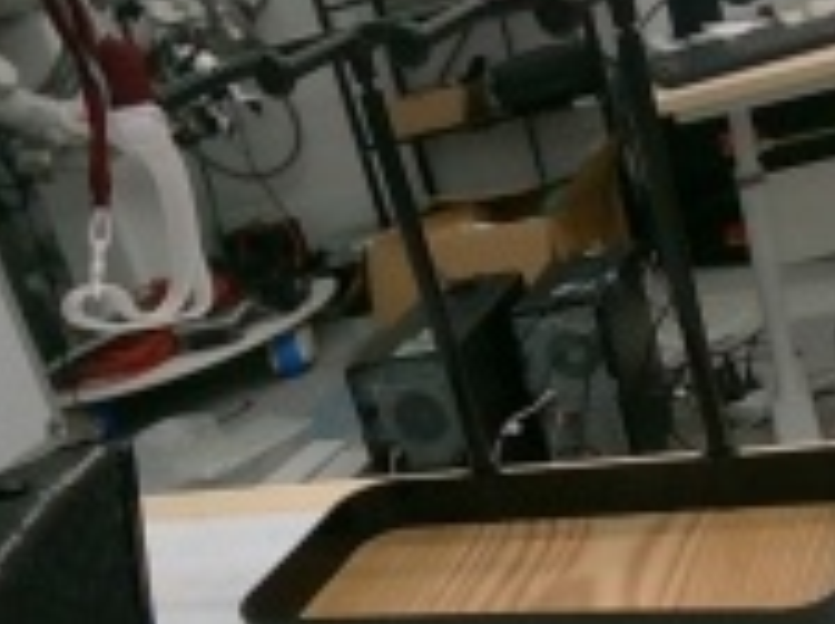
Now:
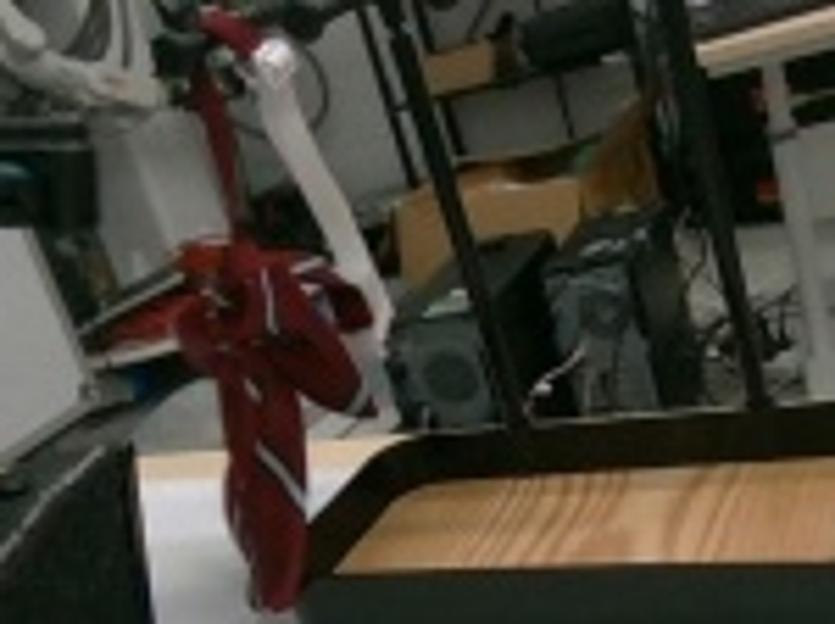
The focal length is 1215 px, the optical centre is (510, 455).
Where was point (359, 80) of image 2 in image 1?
[332, 119]
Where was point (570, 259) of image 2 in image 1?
[541, 299]
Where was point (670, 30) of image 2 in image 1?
[633, 85]
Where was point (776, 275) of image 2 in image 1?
[745, 317]
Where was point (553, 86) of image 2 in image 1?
[524, 128]
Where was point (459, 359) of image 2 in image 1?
[428, 399]
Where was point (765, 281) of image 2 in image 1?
[734, 322]
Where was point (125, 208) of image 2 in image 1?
[96, 245]
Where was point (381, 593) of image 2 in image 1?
out of view
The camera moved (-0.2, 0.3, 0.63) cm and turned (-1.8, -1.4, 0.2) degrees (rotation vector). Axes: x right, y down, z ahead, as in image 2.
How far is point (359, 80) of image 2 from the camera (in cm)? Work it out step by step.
Match in image 1: (332, 119)
Lens distortion: small
With the camera's turn undone = (332, 119) rotated by (1.8, 1.4, -0.2) degrees = (359, 79)
Disparity in y = 79 − 80 = -1 px, too small to triangulate
Estimated depth ≈ 322.8 cm
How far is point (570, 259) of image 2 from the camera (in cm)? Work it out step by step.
Match in image 1: (541, 299)
Lens distortion: small
With the camera's turn undone = (541, 299) rotated by (1.8, 1.4, -0.2) degrees = (570, 260)
Disparity in y = 260 − 259 = 1 px, too small to triangulate
Estimated depth ≈ 189.2 cm
